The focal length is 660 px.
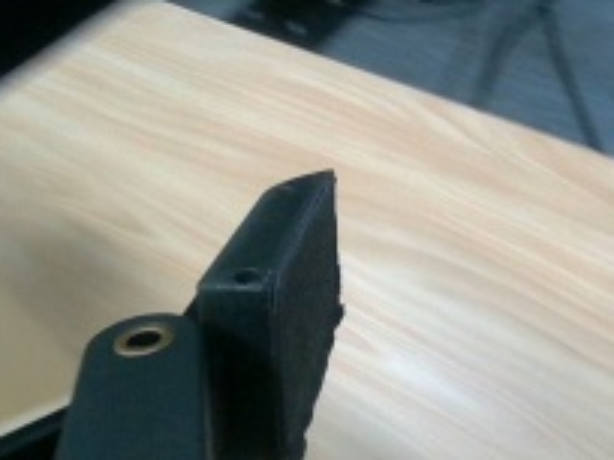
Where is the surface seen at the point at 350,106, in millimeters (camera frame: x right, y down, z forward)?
(33, -92, 485)

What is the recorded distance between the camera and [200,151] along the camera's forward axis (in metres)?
0.489

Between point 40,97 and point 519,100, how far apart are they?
3.281 feet

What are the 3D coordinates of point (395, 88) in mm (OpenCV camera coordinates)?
(67, -107, 486)

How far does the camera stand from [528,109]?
1.289 meters

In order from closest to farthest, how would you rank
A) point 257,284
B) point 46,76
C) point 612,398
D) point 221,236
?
1. point 257,284
2. point 612,398
3. point 221,236
4. point 46,76

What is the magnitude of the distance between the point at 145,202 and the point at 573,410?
0.306 metres

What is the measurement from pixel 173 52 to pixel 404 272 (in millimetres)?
314

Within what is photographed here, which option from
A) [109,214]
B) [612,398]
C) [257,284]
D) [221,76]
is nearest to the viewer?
[257,284]

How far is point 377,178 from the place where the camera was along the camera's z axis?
433 mm

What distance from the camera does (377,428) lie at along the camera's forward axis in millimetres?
329

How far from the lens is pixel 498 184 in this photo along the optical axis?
406 millimetres

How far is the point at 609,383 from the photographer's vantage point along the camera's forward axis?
31.1 centimetres

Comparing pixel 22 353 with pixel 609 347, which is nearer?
pixel 609 347

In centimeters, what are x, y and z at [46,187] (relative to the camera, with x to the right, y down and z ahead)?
(-18.0, -3.1, 50.2)

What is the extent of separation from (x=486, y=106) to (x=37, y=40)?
0.939m

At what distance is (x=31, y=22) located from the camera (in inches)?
56.05

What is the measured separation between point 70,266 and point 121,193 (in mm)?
62

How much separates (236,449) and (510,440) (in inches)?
10.32

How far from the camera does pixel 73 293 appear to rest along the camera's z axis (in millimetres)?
432

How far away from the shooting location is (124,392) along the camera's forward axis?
6.5 centimetres

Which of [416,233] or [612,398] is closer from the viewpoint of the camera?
[612,398]

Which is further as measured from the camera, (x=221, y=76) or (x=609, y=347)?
(x=221, y=76)
